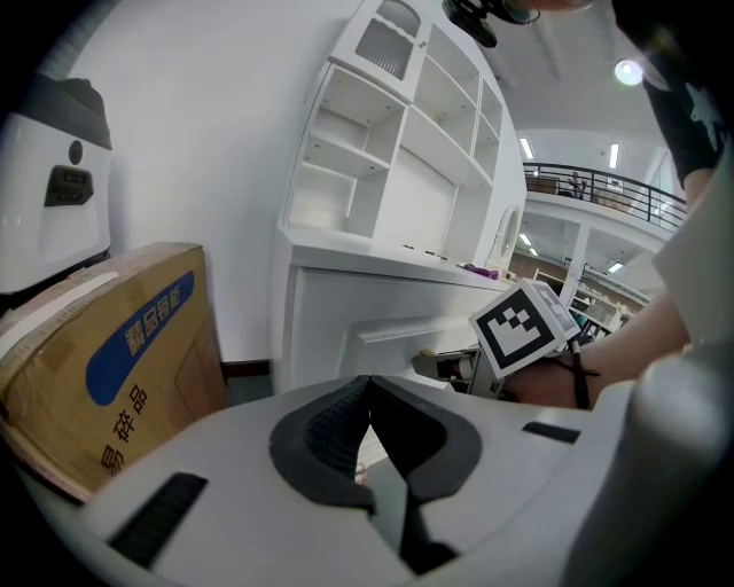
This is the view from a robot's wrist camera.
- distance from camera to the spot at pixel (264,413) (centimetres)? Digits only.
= 6.1
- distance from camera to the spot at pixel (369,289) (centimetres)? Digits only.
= 15.5
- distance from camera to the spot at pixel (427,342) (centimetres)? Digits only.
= 24.7
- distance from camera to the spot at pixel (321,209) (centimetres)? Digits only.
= 64.0
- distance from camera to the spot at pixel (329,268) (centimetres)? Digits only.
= 12.6
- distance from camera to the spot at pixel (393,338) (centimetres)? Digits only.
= 20.0
